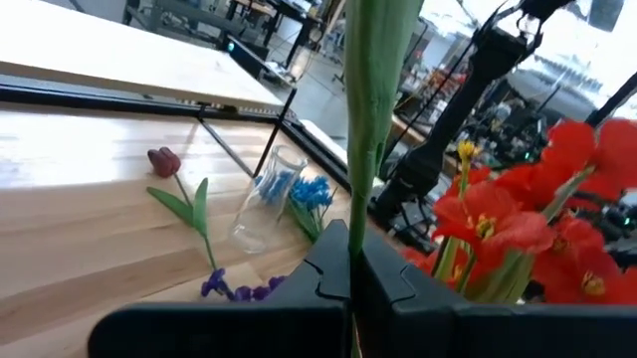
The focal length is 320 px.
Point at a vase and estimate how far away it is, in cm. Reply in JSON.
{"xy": [257, 218], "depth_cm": 43.3}
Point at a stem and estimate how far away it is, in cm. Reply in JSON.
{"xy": [175, 175], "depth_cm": 48.7}
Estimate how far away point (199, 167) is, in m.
0.537
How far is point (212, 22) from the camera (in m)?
3.314
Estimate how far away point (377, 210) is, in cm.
69.3
